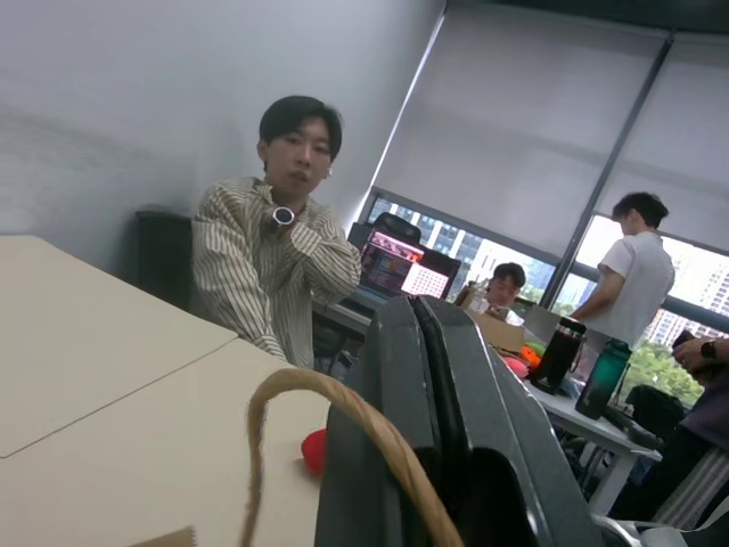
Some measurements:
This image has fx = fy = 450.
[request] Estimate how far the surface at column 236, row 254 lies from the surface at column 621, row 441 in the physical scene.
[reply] 96.0cm.
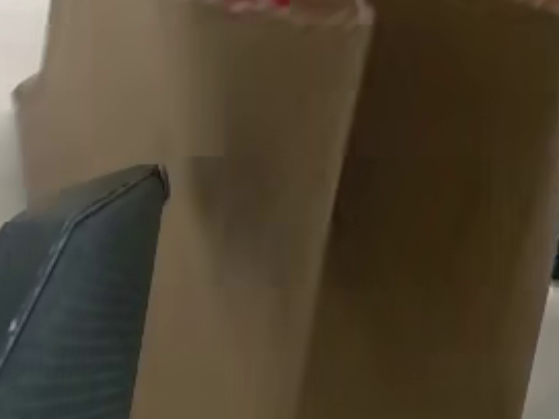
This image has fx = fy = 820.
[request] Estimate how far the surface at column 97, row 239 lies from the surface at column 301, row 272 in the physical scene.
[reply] 3.1cm.
